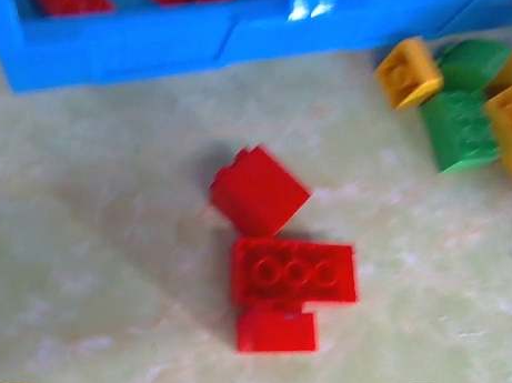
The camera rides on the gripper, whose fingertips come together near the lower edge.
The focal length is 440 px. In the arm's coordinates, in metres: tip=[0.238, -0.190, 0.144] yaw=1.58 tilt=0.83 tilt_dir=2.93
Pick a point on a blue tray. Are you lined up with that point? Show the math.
Blue tray: pixel (281, 17)
Where the gripper would land if it went straight down: (159, 378)
Offset right in the image: about 0.048 m
Offset up in the image: about 0.178 m
Image right, in the arm's axes = (cos(yaw), sin(yaw)) = (cos(1.58), sin(1.58)) = (-0.009, 1.000)
Image up, in the arm's axes = (-sin(yaw), cos(yaw)) = (-1.000, -0.009)
Move = offset right * image right + offset up * image up = 0.048 * (-0.009, 1.000) + 0.178 * (-1.000, -0.009) = (-0.178, 0.046) m
New position = tip + move = (0.238, -0.190) + (-0.178, 0.046) = (0.060, -0.144) m
Distance to move = sqrt((-0.178)^2 + 0.046^2) = 0.184 m
Lined up (within 0.02 m)? 0.184 >= 0.02, so no
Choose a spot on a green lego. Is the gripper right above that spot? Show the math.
Green lego: pixel (459, 127)
Where the gripper would land if it went straight down: (159, 378)
Offset right in the image: about 0.174 m
Offset up in the image: about 0.150 m
Image right, in the arm's axes = (cos(yaw), sin(yaw)) = (cos(1.58), sin(1.58)) = (-0.009, 1.000)
Image up, in the arm's axes = (-sin(yaw), cos(yaw)) = (-1.000, -0.009)
Move = offset right * image right + offset up * image up = 0.174 * (-0.009, 1.000) + 0.150 * (-1.000, -0.009) = (-0.152, 0.173) m
New position = tip + move = (0.238, -0.190) + (-0.152, 0.173) = (0.086, -0.017) m
Distance to move = sqrt((-0.152)^2 + 0.173^2) = 0.230 m
Lined up (within 0.02 m)? 0.230 >= 0.02, so no
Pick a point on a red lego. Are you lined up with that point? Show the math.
Red lego: pixel (256, 193)
Where the gripper would land if it went straight down: (159, 378)
Offset right in the image: about 0.041 m
Offset up in the image: about 0.090 m
Image right, in the arm's axes = (cos(yaw), sin(yaw)) = (cos(1.58), sin(1.58)) = (-0.009, 1.000)
Image up, in the arm's axes = (-sin(yaw), cos(yaw)) = (-1.000, -0.009)
Move = offset right * image right + offset up * image up = 0.041 * (-0.009, 1.000) + 0.090 * (-1.000, -0.009) = (-0.090, 0.040) m
New position = tip + move = (0.238, -0.190) + (-0.090, 0.040) = (0.148, -0.150) m
Distance to move = sqrt((-0.090)^2 + 0.040^2) = 0.098 m
Lined up (within 0.02 m)? 0.098 >= 0.02, so no
